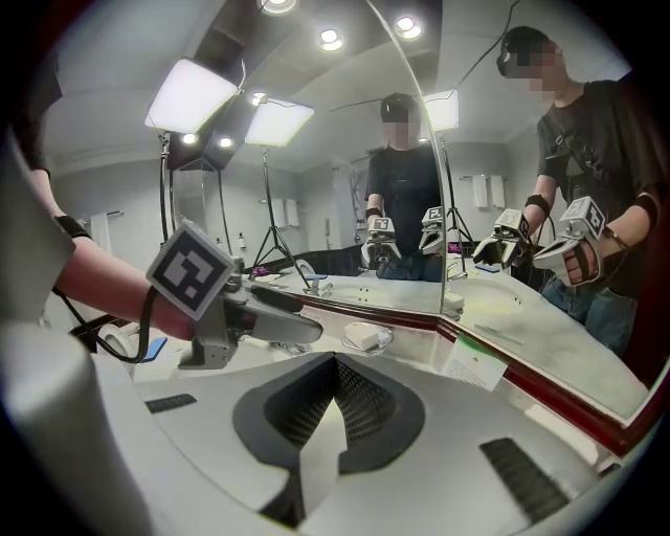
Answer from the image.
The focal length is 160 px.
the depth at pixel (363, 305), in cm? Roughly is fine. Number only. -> 38
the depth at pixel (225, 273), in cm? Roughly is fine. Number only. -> 12
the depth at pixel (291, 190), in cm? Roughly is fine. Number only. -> 201
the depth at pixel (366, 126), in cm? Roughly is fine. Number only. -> 141
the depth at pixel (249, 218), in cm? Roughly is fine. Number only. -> 157
